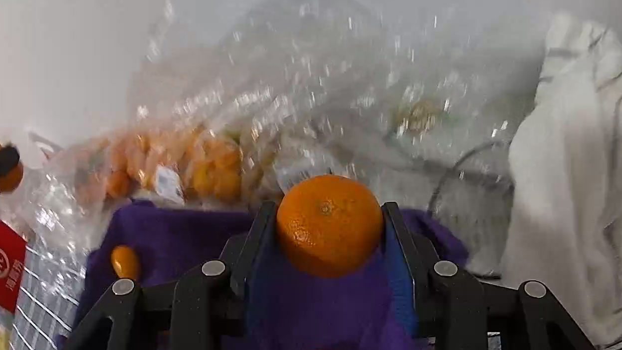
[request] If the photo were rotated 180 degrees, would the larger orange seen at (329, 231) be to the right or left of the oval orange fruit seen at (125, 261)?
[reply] Left.
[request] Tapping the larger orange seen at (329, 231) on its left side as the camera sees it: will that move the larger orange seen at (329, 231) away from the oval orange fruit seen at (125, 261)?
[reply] Yes.
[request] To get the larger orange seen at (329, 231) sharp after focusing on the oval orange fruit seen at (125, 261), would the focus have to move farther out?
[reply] No.
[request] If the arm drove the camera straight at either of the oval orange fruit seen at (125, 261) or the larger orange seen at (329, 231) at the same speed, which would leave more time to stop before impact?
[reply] The oval orange fruit.
